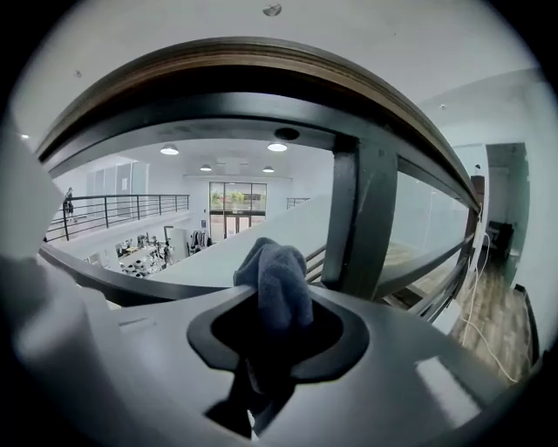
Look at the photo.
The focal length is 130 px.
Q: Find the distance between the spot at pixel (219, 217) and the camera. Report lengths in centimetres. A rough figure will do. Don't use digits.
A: Seven hundred forty-nine centimetres
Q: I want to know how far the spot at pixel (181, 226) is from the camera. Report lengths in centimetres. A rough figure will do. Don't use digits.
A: Six hundred eighty-five centimetres
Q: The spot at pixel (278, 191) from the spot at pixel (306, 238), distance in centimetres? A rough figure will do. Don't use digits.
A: Six hundred thirty-four centimetres
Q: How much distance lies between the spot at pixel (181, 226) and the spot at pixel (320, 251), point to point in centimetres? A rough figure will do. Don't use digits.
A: Eight hundred thirty-five centimetres
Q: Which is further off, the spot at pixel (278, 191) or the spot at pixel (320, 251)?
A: The spot at pixel (278, 191)
